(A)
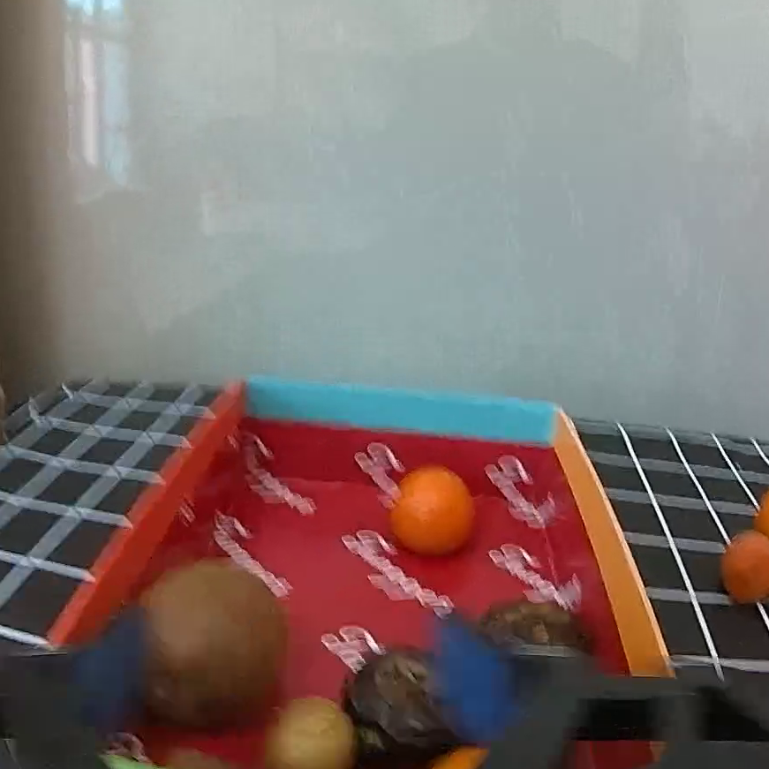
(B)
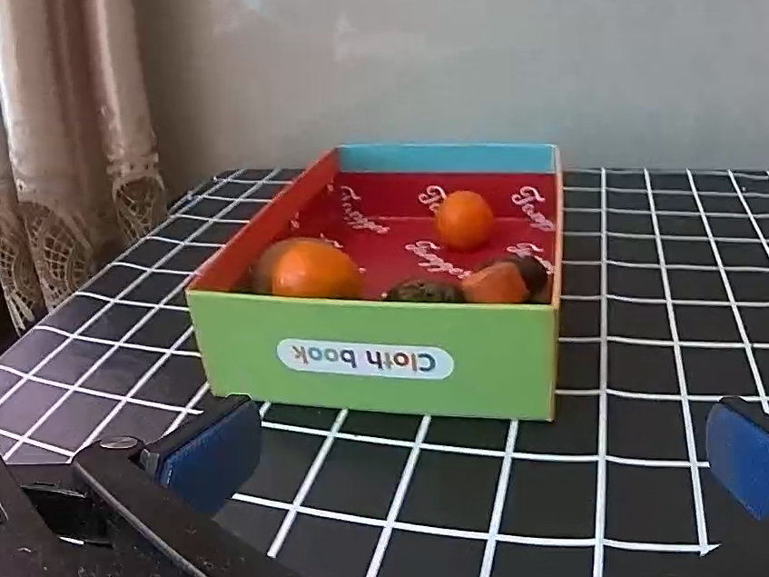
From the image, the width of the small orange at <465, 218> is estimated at 1.6 in.
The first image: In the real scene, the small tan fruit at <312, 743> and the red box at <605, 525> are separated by 5.4 in, point to point.
